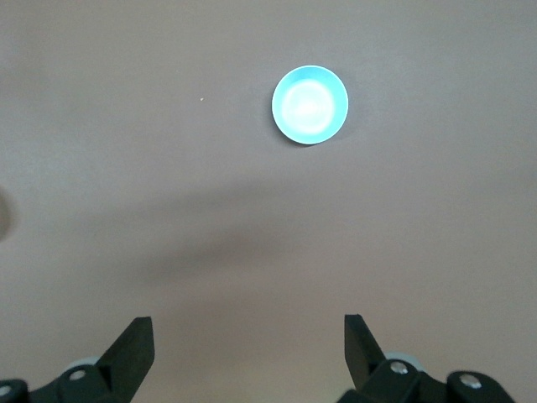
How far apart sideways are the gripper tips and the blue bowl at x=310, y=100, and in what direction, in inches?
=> right: 3.2
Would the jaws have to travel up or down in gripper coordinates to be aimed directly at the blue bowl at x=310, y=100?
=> up
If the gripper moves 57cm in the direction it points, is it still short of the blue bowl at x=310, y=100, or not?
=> No
